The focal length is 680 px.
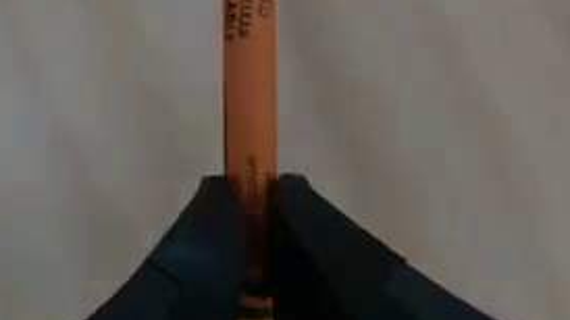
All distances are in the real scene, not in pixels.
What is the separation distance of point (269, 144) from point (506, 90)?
0.220ft

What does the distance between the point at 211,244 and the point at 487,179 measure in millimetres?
84

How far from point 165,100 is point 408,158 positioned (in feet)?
0.17

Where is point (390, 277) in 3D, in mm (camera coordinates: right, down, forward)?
(11, 12, 75)

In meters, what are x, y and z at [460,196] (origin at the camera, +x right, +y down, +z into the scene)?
(0.035, 0.007, 0.147)

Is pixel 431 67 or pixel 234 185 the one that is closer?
pixel 234 185

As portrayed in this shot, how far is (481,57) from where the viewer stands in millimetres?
147

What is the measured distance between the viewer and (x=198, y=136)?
0.14 m

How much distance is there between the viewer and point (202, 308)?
0.217 ft

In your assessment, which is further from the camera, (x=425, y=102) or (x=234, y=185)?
(x=425, y=102)

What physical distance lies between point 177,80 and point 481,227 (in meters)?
0.07

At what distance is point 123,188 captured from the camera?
0.14 metres

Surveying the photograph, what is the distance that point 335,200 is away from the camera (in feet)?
0.48

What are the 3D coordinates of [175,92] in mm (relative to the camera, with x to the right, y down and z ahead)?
(-23, -14, 141)

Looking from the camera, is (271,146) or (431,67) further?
(431,67)

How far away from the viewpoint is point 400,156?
5.75 inches

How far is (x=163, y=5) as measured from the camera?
140mm

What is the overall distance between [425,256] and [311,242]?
0.229 ft

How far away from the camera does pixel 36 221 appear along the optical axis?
0.14 meters

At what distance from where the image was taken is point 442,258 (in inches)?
5.81

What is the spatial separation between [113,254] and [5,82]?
4.3 centimetres
